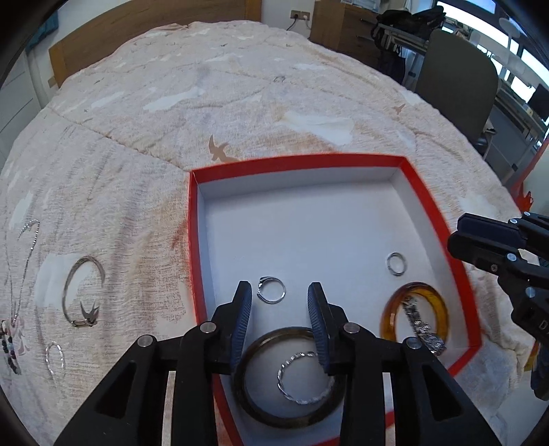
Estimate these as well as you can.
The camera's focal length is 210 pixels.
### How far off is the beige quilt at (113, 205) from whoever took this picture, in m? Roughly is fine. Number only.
0.16

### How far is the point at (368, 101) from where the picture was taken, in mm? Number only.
315

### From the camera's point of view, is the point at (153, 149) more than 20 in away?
No.

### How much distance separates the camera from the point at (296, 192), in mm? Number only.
183

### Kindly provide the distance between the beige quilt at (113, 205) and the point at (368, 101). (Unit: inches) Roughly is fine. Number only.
17

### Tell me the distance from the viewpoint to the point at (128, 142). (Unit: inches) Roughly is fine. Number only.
9

